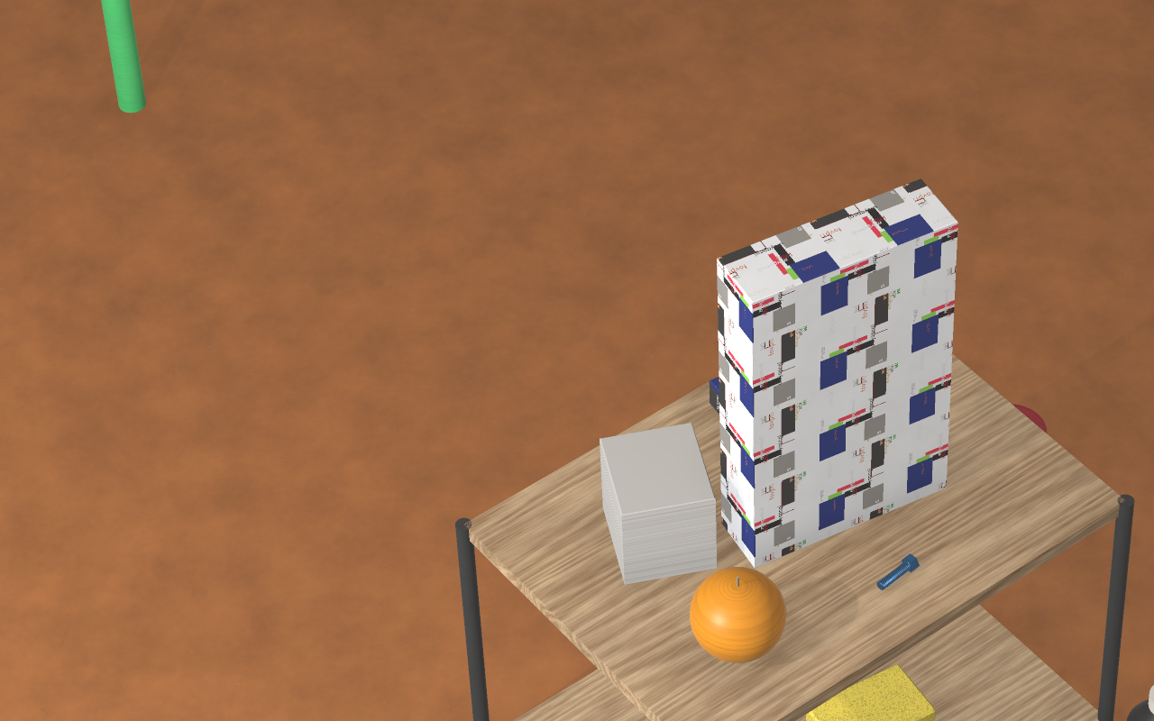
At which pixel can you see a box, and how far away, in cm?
(658, 503), 302.8 cm

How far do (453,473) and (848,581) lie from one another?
0.60 metres

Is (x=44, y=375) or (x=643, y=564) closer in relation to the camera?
(x=643, y=564)

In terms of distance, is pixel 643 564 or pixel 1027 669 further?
pixel 1027 669

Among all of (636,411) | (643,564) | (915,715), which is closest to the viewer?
(643,564)

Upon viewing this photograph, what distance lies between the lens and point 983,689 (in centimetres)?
334.8

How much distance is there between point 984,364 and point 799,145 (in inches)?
13.73

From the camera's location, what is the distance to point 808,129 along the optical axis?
3.87 meters

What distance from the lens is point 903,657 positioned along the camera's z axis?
3.38 meters

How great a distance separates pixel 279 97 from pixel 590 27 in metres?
0.33

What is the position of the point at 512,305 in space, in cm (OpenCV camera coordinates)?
(-6.2, -5.2, 371.6)

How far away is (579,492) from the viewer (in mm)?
3152

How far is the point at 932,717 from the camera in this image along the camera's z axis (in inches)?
129.88

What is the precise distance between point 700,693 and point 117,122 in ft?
3.89

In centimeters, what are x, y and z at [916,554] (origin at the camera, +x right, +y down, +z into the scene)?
(27.0, 15.5, 309.1)

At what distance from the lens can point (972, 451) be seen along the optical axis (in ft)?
10.39

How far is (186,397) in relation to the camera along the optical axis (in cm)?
364.9

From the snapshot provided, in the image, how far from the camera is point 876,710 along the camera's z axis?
3.30 metres
